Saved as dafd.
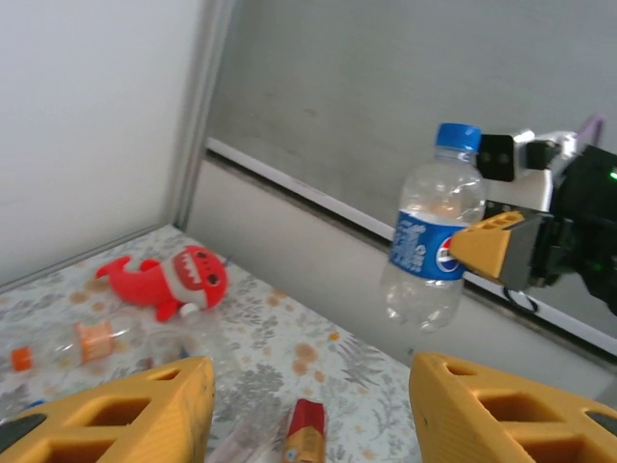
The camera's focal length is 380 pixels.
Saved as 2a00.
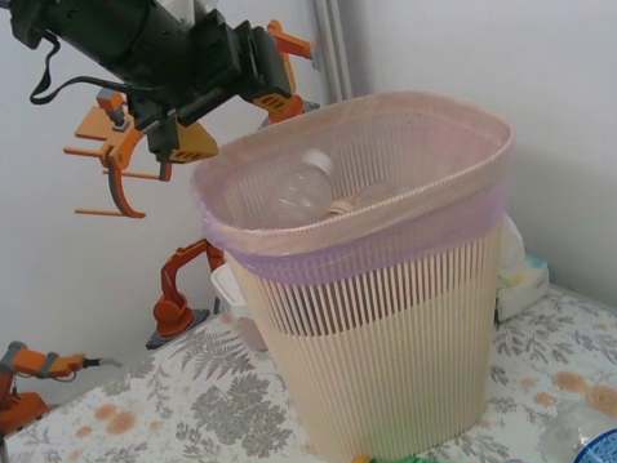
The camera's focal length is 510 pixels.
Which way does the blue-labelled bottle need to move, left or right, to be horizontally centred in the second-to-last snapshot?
Left
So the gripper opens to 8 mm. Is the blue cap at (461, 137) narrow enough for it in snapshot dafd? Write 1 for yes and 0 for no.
0
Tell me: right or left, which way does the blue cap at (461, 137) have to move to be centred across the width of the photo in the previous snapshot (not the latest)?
Left
